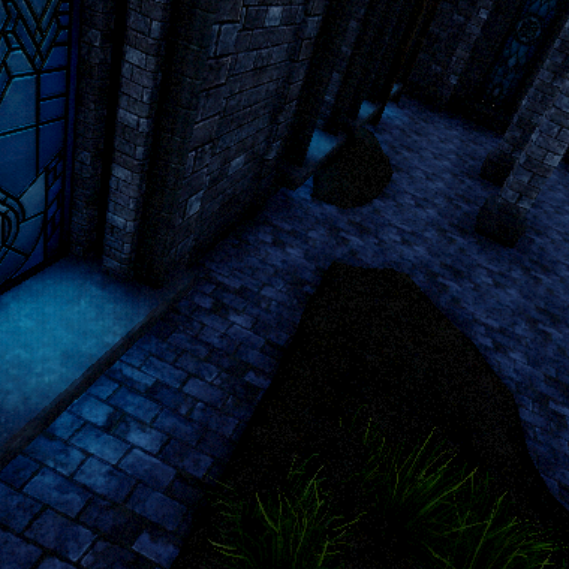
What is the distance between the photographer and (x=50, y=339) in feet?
11.0

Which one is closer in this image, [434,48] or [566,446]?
[566,446]

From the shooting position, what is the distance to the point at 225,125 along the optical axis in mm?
4308

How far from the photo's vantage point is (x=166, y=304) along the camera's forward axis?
157 inches

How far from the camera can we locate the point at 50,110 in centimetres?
298

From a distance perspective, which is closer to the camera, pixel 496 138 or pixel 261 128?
pixel 261 128

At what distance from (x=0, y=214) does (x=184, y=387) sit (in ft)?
6.07

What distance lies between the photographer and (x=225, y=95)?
4.02m

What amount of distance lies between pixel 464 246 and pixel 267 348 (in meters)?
4.33

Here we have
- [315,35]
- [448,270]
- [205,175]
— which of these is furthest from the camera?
[448,270]

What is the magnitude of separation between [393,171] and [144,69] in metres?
6.94

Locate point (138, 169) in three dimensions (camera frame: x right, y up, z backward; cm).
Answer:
(-95, 78, -329)

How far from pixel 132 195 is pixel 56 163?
488mm

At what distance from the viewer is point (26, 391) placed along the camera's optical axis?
3056mm

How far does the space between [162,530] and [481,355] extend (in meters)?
3.76

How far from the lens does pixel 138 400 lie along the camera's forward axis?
154 inches

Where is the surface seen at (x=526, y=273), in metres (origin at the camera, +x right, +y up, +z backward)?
(3.92, 0.19, -7.33)

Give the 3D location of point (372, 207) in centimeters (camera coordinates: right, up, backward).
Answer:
(145, 128, -760)

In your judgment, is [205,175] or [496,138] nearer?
[205,175]

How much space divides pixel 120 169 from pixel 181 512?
2294 mm

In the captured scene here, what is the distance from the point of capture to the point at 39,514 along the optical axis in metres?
3.19

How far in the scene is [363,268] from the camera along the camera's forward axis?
607 cm

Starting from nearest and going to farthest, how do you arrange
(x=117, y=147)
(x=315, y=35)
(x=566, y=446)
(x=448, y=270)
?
1. (x=117, y=147)
2. (x=566, y=446)
3. (x=315, y=35)
4. (x=448, y=270)
